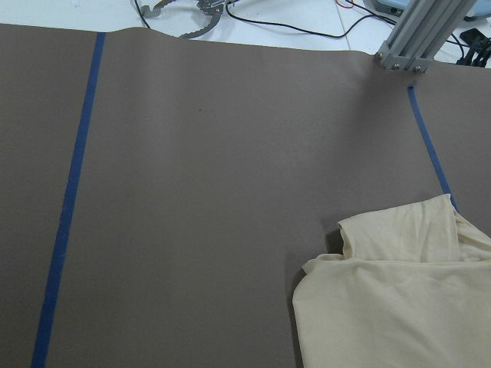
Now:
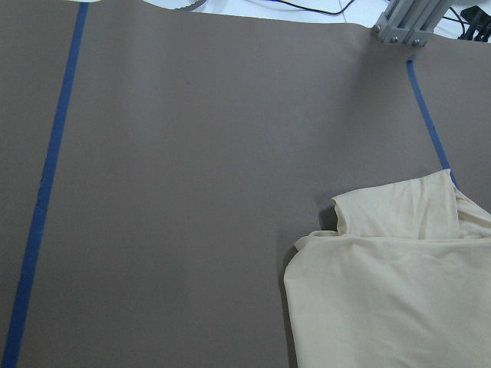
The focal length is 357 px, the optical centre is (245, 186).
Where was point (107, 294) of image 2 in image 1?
[126, 315]
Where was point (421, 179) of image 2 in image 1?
[422, 203]
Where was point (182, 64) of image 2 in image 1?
[194, 92]
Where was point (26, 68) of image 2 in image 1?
[47, 97]
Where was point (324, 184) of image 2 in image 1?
[329, 208]
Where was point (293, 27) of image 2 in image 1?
[299, 55]
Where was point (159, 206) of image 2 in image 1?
[174, 230]
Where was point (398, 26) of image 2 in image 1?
[400, 54]
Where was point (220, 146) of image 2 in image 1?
[231, 172]
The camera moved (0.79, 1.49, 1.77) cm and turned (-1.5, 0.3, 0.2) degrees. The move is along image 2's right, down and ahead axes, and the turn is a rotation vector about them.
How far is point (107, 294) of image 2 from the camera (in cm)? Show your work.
Same point in image 1: (126, 315)
Lens distortion: small
Corrected for the turn = (126, 315) rotated by (1.5, -0.3, -0.2) degrees = (125, 305)
Shift in x = 125 - 107 = 18 px
Pixels from centre = 125 - 245 = -120 px
Depth = (focal length · move right - pixels from centre · move ahead) / shift = (357 · 0.79 - (-120) · 1.77) / 18 = (282.03 - (-212.4)) / 18 = 494.43 / 18 = 27.5 cm
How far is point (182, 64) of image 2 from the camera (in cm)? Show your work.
Same point in image 1: (194, 92)
Lens distortion: small
Corrected for the turn = (194, 92) rotated by (1.5, -0.3, -0.2) degrees = (191, 82)
Shift in y = 82 - 64 = 18 px
Pixels from centre = 82 - 186 = -104 px
Depth = (focal length · move down - pixels from centre · move ahead) / shift = (357 · 1.49 - (-104) · 1.77) / 18 = (531.93 - (-184.08)) / 18 = 716.01 / 18 = 39.8 cm
